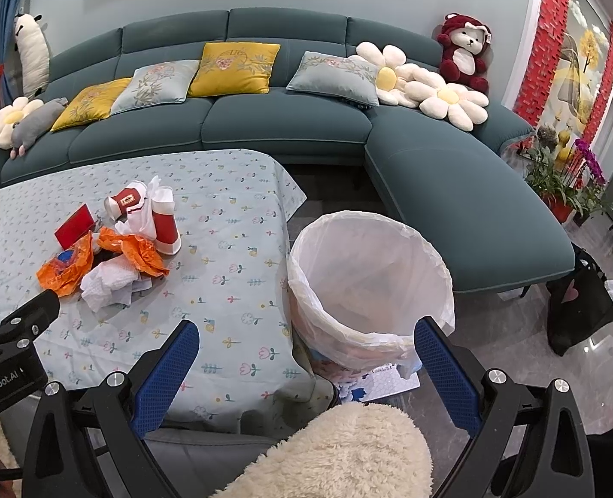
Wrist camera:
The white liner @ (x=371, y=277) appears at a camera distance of 525 mm.
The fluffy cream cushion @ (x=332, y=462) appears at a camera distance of 155 mm.
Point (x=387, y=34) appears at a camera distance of 1210 mm.
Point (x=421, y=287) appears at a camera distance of 432 mm.
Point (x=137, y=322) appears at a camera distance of 297 mm.
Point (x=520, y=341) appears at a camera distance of 796 mm.
